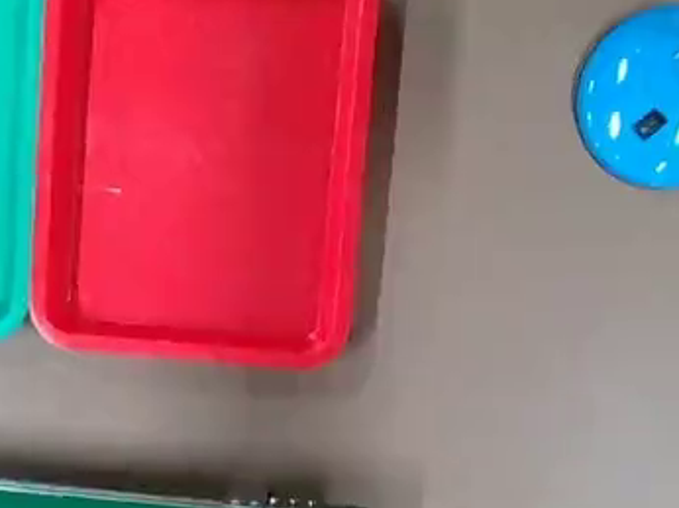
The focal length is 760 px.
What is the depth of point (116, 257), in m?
0.643
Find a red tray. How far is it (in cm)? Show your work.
Pixel: (208, 69)
Edge pixels: (42, 134), (363, 158)
Size in the image = √((363 − 42)² + (158 − 134)²) = 322 px
True size ≈ 25.7 cm
Distance = focal length × true size / size in the image = 760 × 25.7 / 322 = 60.7 cm
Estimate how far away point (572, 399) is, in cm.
62.5
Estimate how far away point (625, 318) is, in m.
0.616
